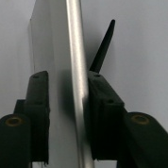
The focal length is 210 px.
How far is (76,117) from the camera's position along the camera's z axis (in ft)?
0.253

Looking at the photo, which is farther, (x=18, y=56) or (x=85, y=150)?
(x=18, y=56)

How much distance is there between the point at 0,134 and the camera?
0.195ft

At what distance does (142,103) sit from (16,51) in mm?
158

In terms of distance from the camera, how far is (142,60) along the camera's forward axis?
0.257m

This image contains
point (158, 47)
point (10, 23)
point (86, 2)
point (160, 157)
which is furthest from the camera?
point (158, 47)

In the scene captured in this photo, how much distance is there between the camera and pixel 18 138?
59mm

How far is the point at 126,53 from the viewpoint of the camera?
25.2 cm

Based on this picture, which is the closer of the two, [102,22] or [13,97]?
[13,97]

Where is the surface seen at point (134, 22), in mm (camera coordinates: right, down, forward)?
(58, -74, 254)

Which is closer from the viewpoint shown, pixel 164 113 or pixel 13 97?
pixel 13 97

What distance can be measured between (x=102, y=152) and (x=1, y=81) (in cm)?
17.2

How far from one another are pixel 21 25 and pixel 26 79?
0.063 metres

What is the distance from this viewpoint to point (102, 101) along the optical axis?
7.5 cm

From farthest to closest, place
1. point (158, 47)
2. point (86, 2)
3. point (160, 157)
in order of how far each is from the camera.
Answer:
point (158, 47) > point (86, 2) > point (160, 157)

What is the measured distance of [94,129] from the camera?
0.078 metres

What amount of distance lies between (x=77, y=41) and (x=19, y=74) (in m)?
0.160

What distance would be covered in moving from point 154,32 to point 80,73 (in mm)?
209

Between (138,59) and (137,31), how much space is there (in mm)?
33

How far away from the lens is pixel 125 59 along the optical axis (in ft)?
0.827

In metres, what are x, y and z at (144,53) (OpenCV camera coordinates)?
(0.070, -0.037, 0.258)

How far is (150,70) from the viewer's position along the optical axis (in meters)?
0.260

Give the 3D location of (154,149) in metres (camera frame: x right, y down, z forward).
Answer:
(0.019, 0.018, 0.061)
